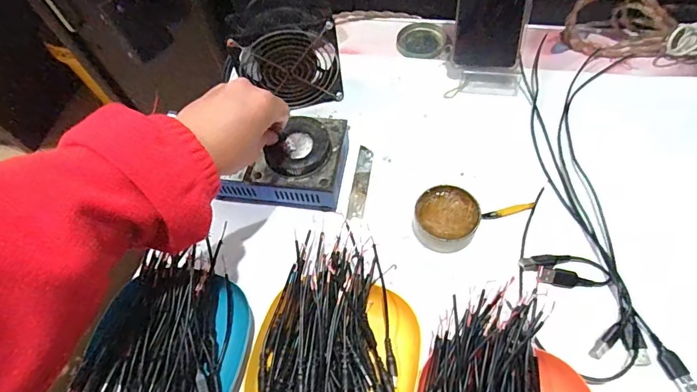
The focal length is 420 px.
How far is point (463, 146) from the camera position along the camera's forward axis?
0.488 m

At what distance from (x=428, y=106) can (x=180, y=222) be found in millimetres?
340

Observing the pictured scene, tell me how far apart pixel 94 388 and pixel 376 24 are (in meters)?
0.542

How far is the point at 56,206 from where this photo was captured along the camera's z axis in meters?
0.248

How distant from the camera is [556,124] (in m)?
0.483

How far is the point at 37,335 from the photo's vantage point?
0.260m

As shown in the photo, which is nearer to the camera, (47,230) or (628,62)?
(47,230)

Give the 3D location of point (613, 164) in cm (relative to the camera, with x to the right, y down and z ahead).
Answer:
(34.0, -4.1, 54.1)

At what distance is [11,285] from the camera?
238mm

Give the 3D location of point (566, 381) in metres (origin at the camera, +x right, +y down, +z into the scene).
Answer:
(0.172, 0.147, 0.333)

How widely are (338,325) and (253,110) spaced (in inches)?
7.60

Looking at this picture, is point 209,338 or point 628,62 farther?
point 628,62

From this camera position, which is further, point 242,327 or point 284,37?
point 284,37

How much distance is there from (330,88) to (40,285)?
36.8 cm

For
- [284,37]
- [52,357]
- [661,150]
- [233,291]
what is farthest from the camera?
[661,150]

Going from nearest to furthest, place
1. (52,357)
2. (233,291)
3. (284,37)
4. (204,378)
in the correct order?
(52,357)
(204,378)
(233,291)
(284,37)

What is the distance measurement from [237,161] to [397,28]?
14.37 inches

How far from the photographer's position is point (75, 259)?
0.258m

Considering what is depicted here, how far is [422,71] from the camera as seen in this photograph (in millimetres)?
556

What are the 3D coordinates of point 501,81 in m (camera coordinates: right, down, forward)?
(0.189, -0.142, 0.522)

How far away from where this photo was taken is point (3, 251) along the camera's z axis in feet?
0.768

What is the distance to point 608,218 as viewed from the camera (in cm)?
52.7

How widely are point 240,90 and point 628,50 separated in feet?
1.607
